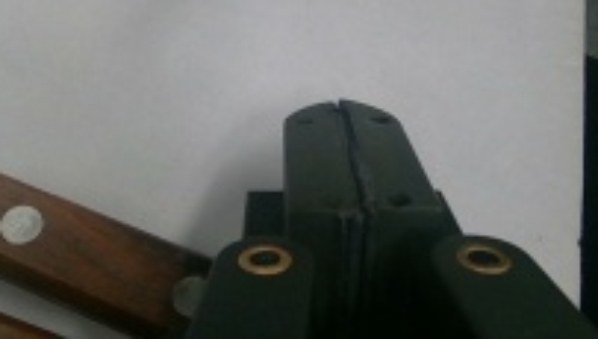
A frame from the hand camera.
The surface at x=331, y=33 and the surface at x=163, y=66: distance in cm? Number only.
3.5
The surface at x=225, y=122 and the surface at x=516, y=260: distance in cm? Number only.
6.2
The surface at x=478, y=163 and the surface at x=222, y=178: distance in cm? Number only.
4.9
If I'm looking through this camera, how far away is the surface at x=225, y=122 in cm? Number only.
11.7
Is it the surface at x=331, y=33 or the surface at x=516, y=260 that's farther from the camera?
surface at x=331, y=33
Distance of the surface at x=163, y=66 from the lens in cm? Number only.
11.9
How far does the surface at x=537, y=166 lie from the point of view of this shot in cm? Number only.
12.6
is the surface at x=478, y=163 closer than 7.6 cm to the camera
No.
